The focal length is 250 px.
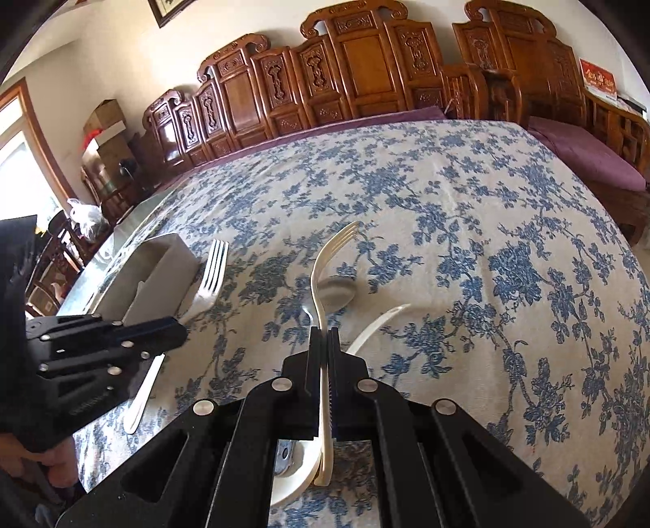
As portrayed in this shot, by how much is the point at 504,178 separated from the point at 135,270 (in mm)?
539

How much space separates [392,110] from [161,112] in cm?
157.6

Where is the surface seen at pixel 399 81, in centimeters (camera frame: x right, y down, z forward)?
(34.1, -86.5, 84.2)

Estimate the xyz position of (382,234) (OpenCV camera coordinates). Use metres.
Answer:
(0.058, -0.039, 0.239)

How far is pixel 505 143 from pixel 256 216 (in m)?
0.444

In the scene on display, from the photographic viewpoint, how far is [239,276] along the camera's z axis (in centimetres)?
26.2

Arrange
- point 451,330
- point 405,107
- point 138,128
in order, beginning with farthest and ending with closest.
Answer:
point 138,128 > point 405,107 > point 451,330

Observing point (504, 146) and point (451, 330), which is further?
point (504, 146)

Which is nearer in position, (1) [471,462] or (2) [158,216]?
(1) [471,462]

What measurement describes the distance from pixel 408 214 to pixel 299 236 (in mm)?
123

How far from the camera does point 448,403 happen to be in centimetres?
6.6

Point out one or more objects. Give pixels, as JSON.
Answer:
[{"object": "white fork", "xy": [315, 280]}]

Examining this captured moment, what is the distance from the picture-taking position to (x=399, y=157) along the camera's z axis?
1.144 ft

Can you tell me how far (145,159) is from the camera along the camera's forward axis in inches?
60.16

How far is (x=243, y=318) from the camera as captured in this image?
0.217m

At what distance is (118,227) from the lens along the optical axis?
75.8 cm

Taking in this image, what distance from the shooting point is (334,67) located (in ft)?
2.898

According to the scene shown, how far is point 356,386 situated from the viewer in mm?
78
